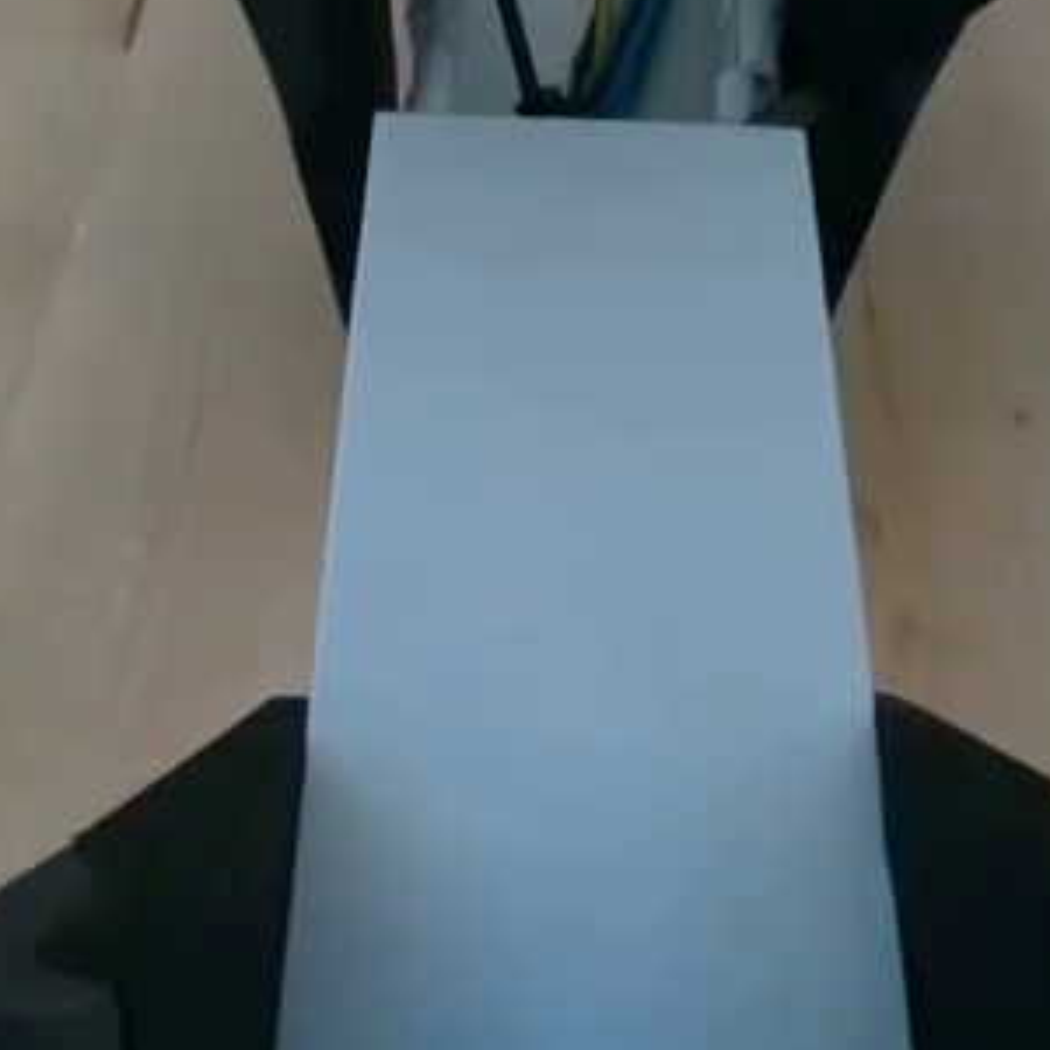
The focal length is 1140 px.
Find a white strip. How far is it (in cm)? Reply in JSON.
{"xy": [596, 992], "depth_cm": 8.4}
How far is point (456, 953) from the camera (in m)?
0.085
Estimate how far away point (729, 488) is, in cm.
10.2
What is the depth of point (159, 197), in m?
0.194
